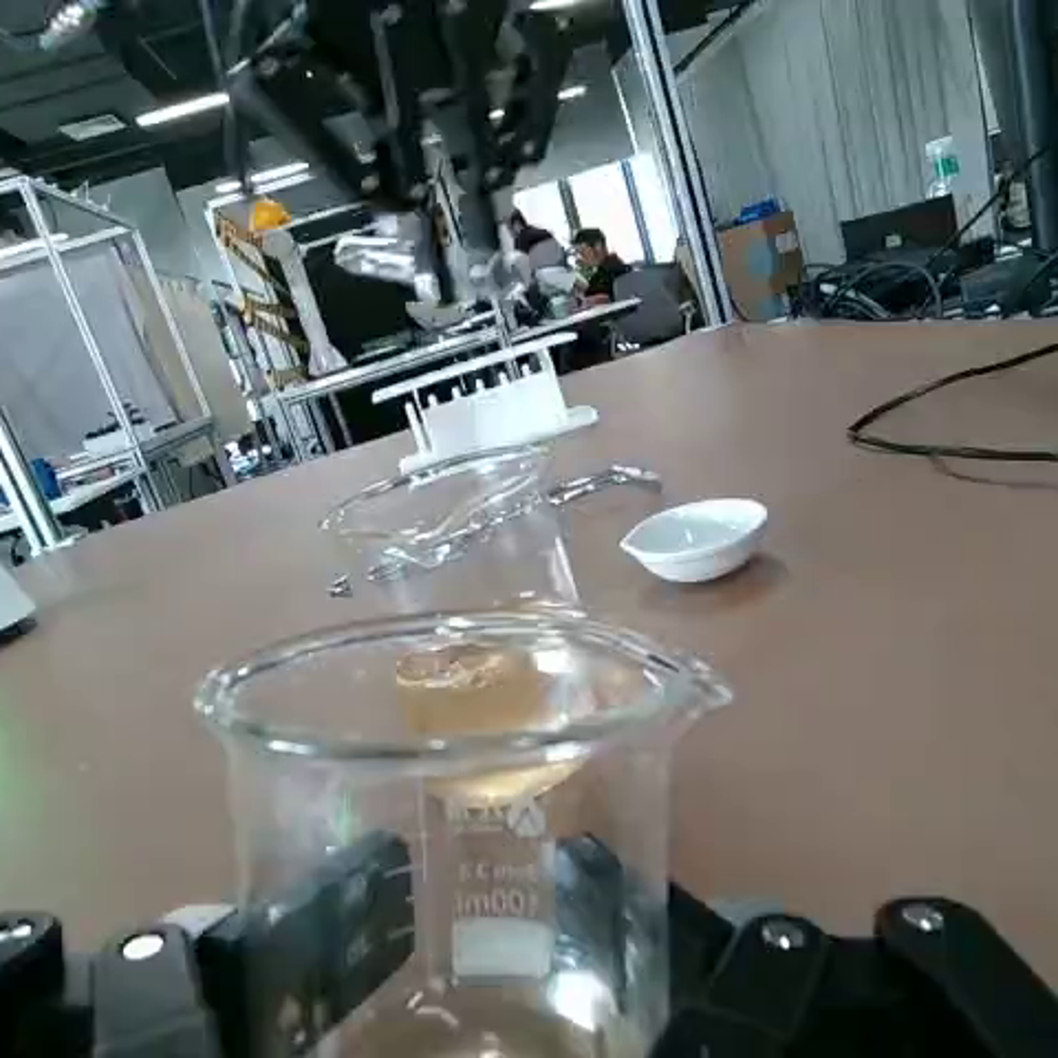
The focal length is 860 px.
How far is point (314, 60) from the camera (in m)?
0.329
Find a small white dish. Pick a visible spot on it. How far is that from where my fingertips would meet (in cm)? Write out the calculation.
Where the fingertips would meet: at (494, 832), depth ≈ 15.6 cm
Small white dish: at (697, 541), depth ≈ 40.3 cm
Ahead = object depth − fingertip depth = 40.3 − 15.6 = 24.7 cm
Right of the fingertips ≈ 8.2 cm
Down from the fingertips ≈ -5.1 cm
Total distance = √(ahead² + right² + down²) = √(24.7² + 8.2² + (-5.1)²) = 26.5 cm
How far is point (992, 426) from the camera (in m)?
0.498
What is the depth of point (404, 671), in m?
0.137
